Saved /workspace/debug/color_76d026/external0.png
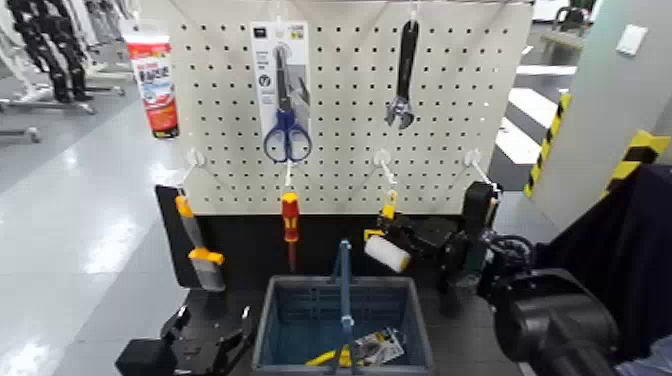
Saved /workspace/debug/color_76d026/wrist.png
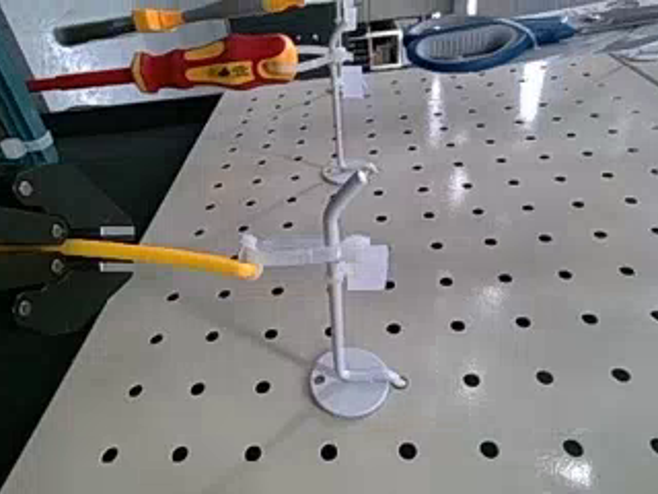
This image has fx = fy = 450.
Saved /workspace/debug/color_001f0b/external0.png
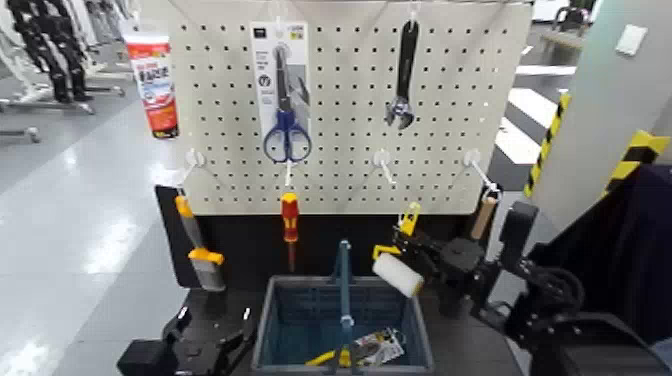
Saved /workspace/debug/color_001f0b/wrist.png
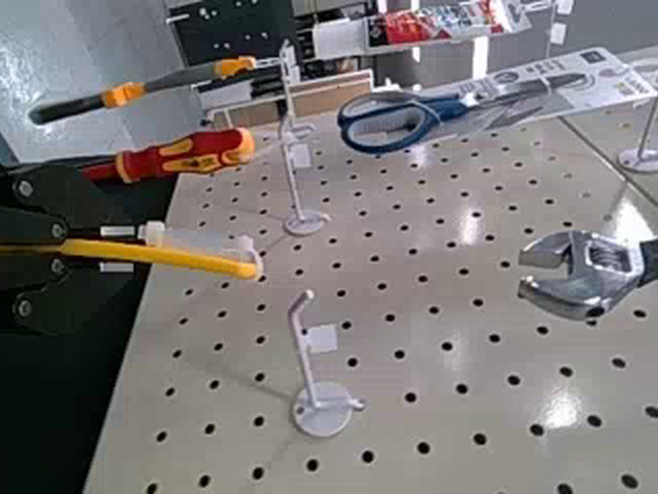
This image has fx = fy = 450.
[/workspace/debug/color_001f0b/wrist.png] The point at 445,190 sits 15.2 inches from the camera.
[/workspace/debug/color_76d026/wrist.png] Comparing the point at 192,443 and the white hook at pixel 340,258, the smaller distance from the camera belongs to the white hook at pixel 340,258.
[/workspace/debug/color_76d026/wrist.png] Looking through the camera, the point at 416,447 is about 6.4 inches away.
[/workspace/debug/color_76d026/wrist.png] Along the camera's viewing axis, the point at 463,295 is 8.6 inches out.
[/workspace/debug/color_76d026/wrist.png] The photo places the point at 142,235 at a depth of 12.4 inches.
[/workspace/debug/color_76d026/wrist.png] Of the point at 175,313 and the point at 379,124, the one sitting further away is the point at 379,124.
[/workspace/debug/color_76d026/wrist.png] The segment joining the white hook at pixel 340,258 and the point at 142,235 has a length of 8.9 inches.
